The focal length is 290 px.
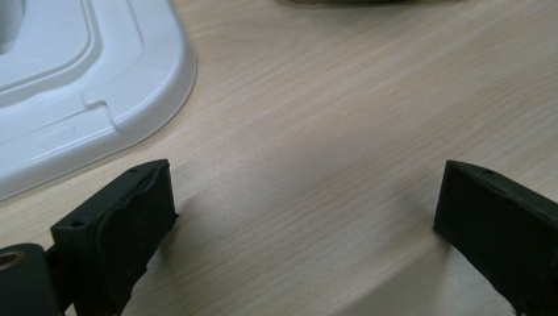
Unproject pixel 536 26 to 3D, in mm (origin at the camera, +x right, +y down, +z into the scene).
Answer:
(128, -65, 142)

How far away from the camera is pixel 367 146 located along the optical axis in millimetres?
112

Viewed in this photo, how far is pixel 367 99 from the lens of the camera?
0.401ft

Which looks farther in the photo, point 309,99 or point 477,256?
point 309,99

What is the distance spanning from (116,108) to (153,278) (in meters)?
0.062

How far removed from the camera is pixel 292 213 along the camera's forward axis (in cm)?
10.1

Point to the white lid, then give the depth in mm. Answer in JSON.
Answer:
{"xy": [86, 79], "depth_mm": 118}

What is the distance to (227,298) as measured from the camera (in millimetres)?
89

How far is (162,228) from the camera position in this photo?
8.2 centimetres

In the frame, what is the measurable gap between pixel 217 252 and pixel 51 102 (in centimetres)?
8.9

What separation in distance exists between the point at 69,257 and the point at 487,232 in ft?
0.305

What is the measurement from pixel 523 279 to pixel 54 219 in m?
0.137

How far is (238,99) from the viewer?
12.2 cm

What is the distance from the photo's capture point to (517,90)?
12.5 centimetres

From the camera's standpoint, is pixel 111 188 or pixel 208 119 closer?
pixel 111 188

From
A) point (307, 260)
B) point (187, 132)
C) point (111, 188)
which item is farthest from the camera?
point (187, 132)

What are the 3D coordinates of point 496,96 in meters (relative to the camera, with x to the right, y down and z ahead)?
(0.095, -0.027, 0.123)

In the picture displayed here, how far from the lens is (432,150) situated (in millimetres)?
112
